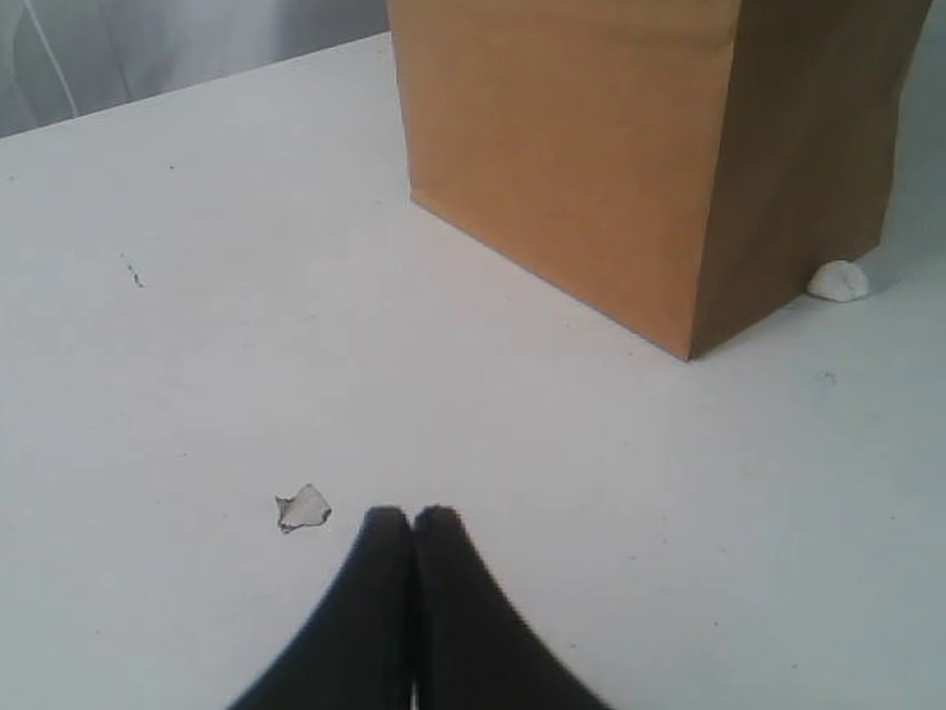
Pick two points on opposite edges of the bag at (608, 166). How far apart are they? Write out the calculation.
Real size: about 23.7 cm
Edges: (409, 166), (894, 166)
Apparent size = 894 - 409 = 485 px
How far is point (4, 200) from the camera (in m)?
0.58
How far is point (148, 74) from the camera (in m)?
0.76
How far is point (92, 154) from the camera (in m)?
0.62
